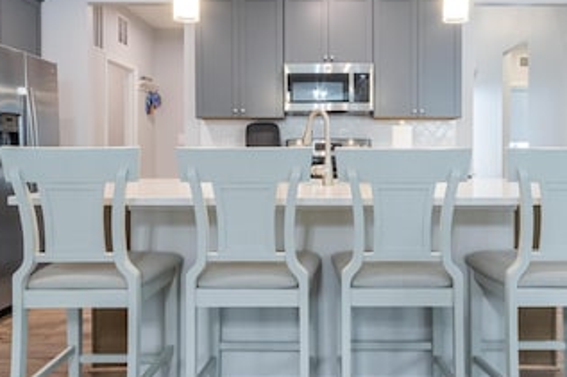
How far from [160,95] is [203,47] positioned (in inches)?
110

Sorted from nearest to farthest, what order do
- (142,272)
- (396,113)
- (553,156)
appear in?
1. (553,156)
2. (142,272)
3. (396,113)

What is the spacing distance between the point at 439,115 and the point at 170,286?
10.7ft

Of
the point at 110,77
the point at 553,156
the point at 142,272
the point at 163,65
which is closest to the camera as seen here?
the point at 553,156

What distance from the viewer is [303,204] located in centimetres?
220

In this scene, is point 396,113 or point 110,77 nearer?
point 396,113

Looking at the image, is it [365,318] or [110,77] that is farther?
[110,77]

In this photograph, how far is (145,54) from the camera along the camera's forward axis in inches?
299

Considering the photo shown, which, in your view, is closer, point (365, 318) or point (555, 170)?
point (555, 170)

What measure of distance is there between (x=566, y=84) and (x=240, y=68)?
9.71 ft

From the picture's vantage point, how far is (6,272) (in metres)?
4.18

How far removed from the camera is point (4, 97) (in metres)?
4.12

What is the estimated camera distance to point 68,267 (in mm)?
2264

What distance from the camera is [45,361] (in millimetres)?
3287

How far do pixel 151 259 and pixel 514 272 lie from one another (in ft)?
4.29

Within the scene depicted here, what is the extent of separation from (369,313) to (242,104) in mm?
3114

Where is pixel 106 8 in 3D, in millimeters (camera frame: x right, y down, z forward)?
(-1610, -1663, 6063)

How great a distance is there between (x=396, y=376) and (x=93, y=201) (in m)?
1.39

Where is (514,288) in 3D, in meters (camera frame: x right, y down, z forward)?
(0.74, 0.32, 2.00)

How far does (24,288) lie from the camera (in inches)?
86.2

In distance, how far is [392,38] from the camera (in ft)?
17.1

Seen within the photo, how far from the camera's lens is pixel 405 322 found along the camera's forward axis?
2.60 metres

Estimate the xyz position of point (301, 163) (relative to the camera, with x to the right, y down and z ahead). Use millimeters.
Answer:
(60, -80, 2029)
